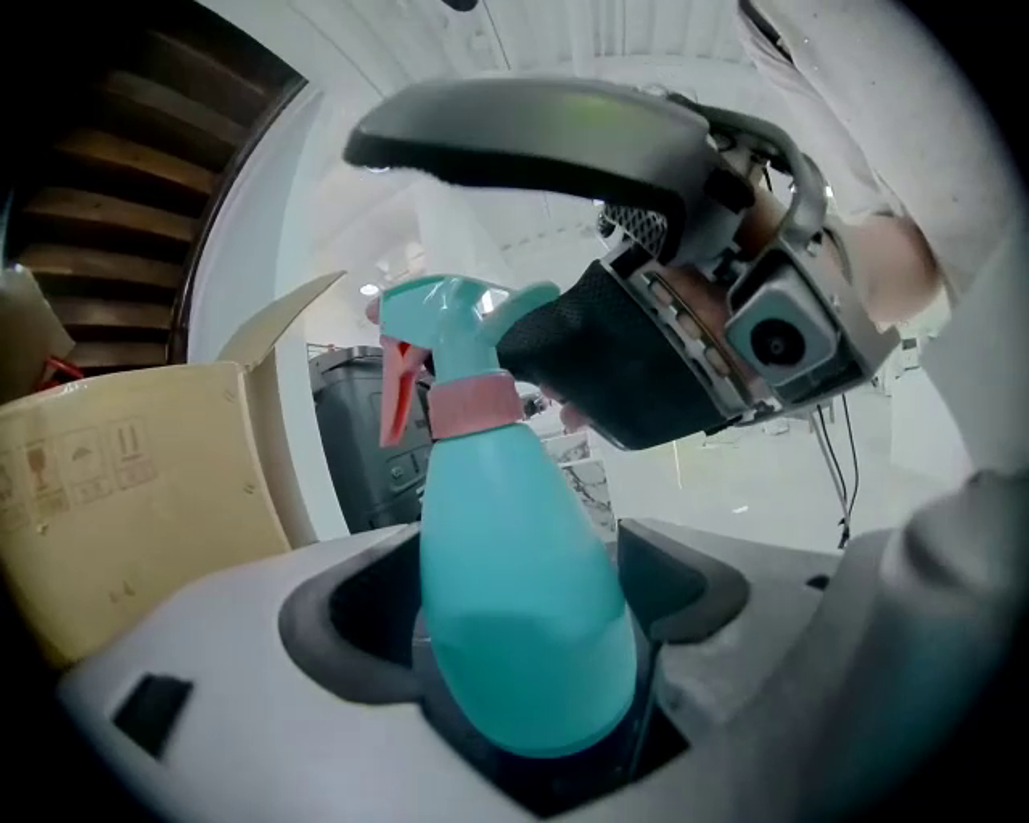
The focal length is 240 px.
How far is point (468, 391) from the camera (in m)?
0.07
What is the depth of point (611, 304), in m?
0.09
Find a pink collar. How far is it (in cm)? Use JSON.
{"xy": [470, 404], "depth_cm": 7.3}
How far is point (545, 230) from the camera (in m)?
2.51
